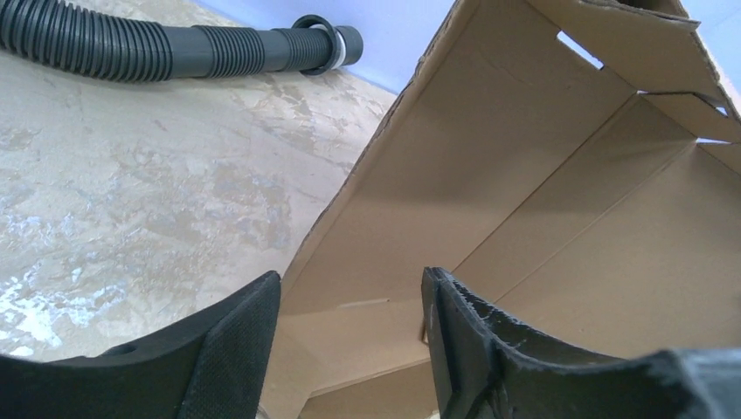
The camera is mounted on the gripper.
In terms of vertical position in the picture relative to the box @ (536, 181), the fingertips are further down.
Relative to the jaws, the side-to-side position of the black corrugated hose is 193 millimetres to the left.
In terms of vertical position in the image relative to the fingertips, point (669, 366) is further down.
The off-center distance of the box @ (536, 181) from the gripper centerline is 137 millimetres to the right.
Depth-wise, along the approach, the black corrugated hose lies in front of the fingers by 190 millimetres.
